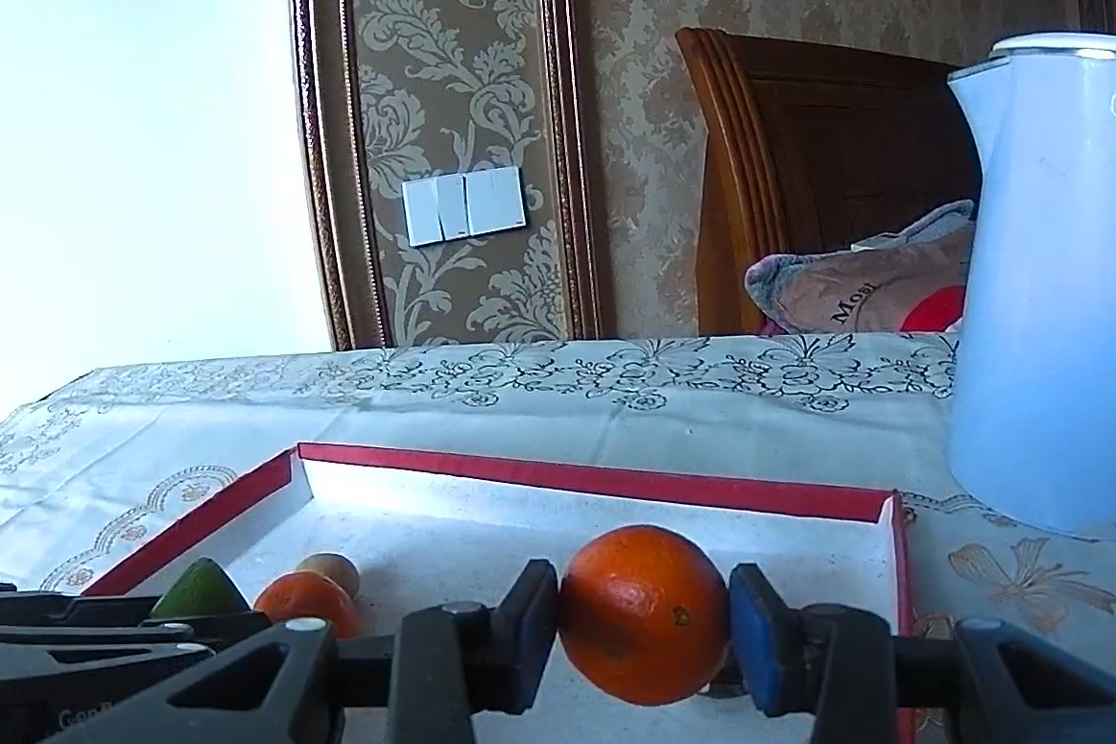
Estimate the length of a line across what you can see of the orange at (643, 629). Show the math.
Physical size ≈ 3.6 cm
Opposite edges: (643, 525), (643, 706)
Apparent size = 706 - 525 = 181 px
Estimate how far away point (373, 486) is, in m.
0.361
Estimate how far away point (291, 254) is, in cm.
85.5
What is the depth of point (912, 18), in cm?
147.7
